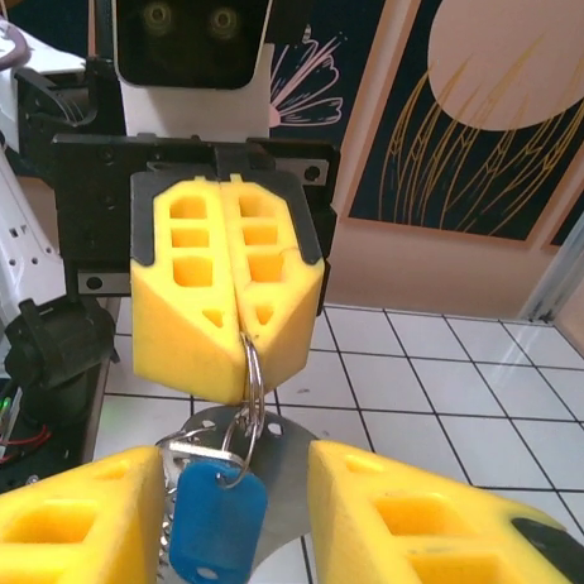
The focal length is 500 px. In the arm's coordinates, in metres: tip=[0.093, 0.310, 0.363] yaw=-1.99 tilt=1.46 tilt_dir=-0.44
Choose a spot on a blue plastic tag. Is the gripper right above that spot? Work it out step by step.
Blue plastic tag: pixel (218, 520)
Where the gripper would land: (213, 545)
Gap right in the picture ≈ 0.000 m
Gap up in the picture ≈ 0.004 m
Picture right, in the arm's axes = (cos(yaw), sin(yaw)) = (cos(-1.99), sin(-1.99)) = (-0.407, -0.913)
Picture up, in the arm's axes = (-sin(yaw), cos(yaw)) = (0.913, -0.407)
Move = gap right × picture right + gap up × picture up = 0.000 × (-0.407, -0.913) + 0.004 × (0.913, -0.407) = (0.004, -0.002) m
Goal = tip + move = (0.093, 0.310) + (0.004, -0.002) = (0.097, 0.308) m
Length of the move = √(0.004² + (-0.002)²) = 0.004 m
Lined up (within 0.02 m)? 0.004 < 0.02, so yes
